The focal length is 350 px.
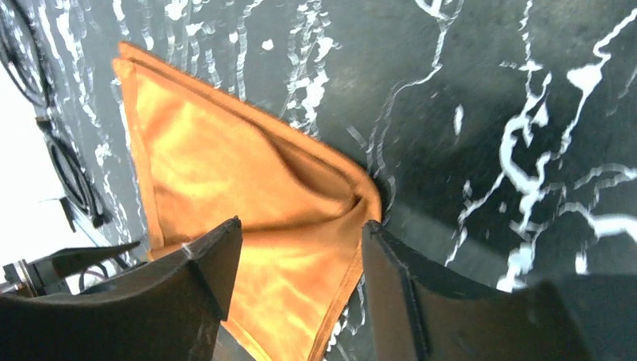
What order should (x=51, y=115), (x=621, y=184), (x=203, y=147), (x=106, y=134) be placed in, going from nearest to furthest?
(x=621, y=184)
(x=203, y=147)
(x=106, y=134)
(x=51, y=115)

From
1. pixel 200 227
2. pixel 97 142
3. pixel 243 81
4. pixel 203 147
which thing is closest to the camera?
pixel 243 81

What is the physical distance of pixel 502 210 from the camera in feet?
0.436

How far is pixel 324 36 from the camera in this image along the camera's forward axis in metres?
0.154

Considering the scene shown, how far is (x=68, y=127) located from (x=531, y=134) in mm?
542

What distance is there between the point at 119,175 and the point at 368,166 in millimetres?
352

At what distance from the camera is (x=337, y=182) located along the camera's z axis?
0.584 ft

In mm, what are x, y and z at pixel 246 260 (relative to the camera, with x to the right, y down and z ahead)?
(-57, 64, 277)

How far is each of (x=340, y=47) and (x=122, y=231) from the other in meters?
0.475

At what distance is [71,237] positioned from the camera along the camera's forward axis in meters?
0.721

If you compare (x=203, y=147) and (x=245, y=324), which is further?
(x=245, y=324)

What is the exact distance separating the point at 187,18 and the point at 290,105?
9.1 cm

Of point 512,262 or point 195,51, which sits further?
point 195,51

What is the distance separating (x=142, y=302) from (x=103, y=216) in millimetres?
562

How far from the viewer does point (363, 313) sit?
0.212 m

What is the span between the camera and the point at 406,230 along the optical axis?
166mm

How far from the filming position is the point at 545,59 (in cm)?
10.6

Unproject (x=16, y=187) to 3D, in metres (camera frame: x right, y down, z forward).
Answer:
(-0.530, 0.013, 0.599)

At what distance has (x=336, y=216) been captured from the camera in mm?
186

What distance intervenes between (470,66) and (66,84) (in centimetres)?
44.9

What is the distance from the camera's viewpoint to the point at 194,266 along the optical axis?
3.62 inches

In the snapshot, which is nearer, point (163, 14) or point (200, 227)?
point (163, 14)

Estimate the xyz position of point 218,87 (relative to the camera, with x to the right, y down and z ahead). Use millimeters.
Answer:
(-62, -58, 217)
